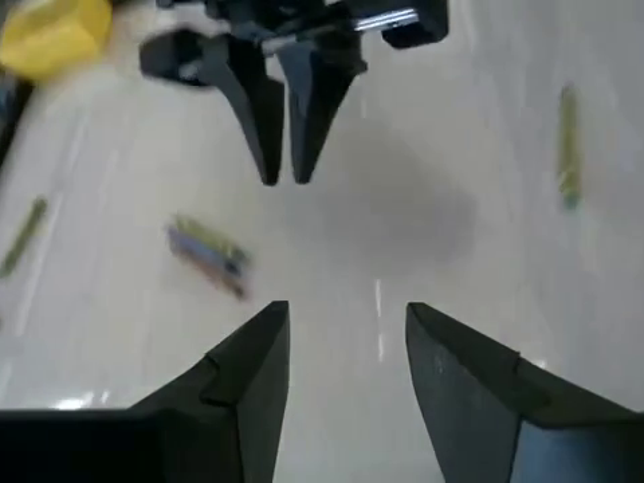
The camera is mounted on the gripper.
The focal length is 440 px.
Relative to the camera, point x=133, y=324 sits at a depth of 35 centimeters.
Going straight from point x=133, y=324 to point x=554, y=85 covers 37 centimeters.
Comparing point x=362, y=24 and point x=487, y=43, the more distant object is point x=487, y=43.
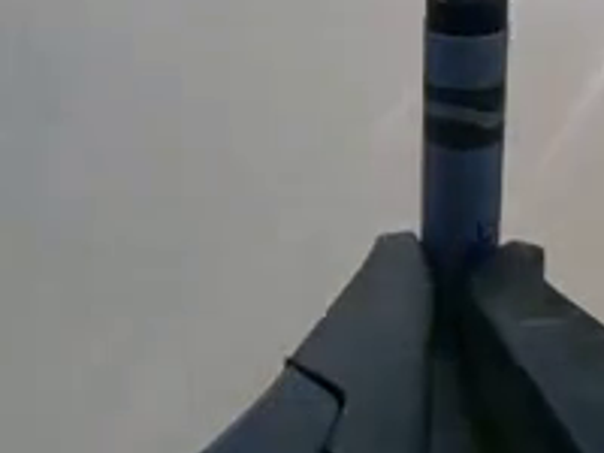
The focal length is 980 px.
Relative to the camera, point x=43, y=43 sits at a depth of 29 centimeters.
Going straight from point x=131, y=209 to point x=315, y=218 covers 5 centimeters.
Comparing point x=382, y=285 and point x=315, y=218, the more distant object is point x=315, y=218.
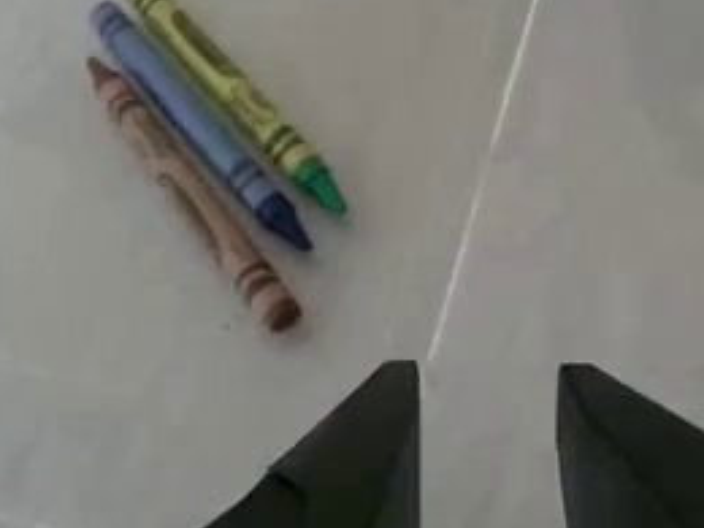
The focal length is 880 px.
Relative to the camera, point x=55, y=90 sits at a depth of 23 centimeters.
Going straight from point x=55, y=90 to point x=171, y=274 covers 7 centimeters.
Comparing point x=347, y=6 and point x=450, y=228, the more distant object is point x=347, y=6.
